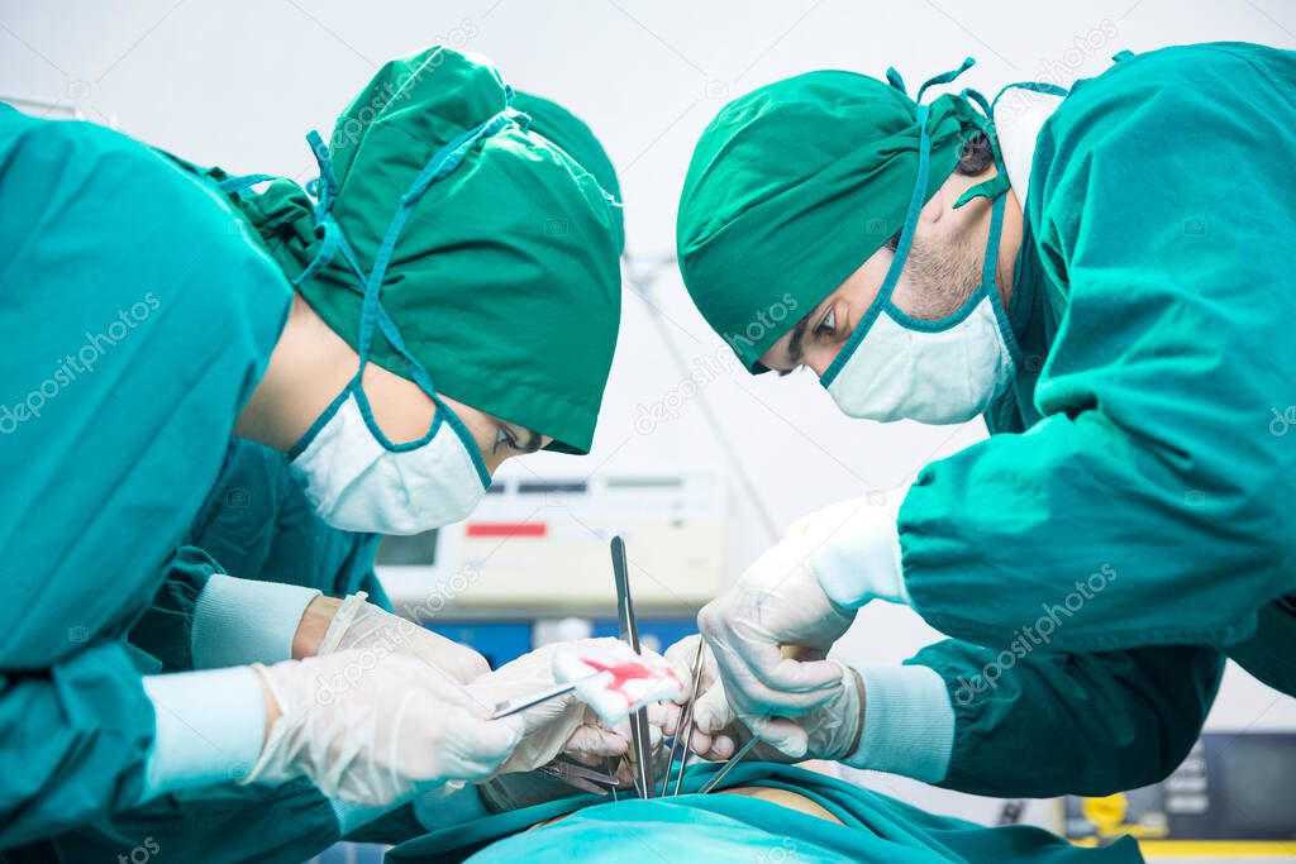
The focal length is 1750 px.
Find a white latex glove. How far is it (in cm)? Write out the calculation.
Location: (375, 726)
Edges: (276, 719), (518, 740)
Size in the image = √((518 − 276)² + (740 − 719)²) = 243 px
Physical size ≈ 15.3 cm
Depth = focal length × physical size ÷ size in the image = 1750 × 15.3 ÷ 243 = 110.2 cm
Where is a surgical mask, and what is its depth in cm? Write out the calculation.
Location: (352, 428)
Edges: (313, 132), (386, 533)
Size in the image = √((386 − 313)² + (533 − 132)²) = 408 px
Physical size ≈ 28.2 cm
Depth = focal length × physical size ÷ size in the image = 1750 × 28.2 ÷ 408 = 121.0 cm
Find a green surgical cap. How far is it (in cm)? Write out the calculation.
Location: (466, 249)
Edges: (348, 109), (598, 413)
Size in the image = √((598 − 348)² + (413 − 109)²) = 394 px
Physical size ≈ 27.1 cm
Depth = focal length × physical size ÷ size in the image = 1750 × 27.1 ÷ 394 = 120.4 cm
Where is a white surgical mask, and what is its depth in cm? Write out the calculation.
Location: (925, 349)
Edges: (881, 420), (1004, 200)
Size in the image = √((1004 − 881)² + (420 − 200)²) = 252 px
Physical size ≈ 18.8 cm
Depth = focal length × physical size ÷ size in the image = 1750 × 18.8 ÷ 252 = 130.6 cm
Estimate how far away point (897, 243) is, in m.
1.286
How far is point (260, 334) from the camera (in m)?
1.066
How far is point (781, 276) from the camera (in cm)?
129.3
